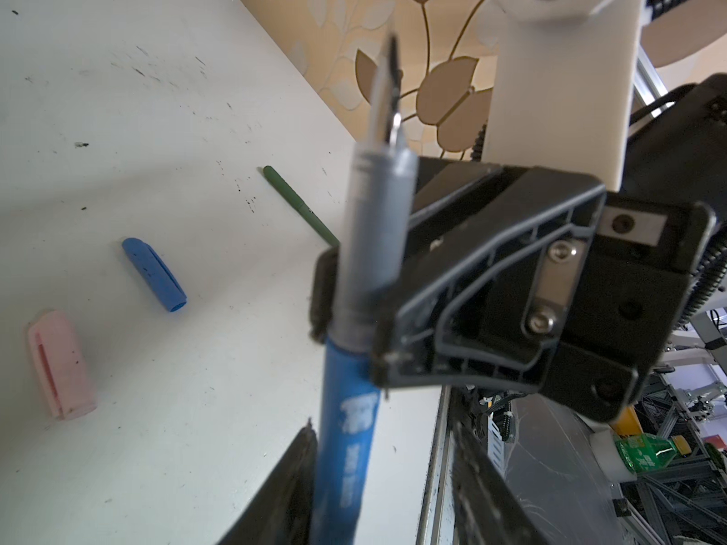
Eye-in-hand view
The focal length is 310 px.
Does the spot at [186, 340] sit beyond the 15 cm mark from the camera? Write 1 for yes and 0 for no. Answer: 1
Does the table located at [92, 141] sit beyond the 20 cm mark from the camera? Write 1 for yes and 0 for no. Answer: 1
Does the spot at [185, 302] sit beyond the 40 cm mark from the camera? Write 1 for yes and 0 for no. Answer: 0
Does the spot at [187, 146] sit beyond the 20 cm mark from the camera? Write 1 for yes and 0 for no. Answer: 1
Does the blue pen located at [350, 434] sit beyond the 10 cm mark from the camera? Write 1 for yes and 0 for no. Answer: 0
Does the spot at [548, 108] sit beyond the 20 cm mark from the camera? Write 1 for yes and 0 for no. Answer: 0
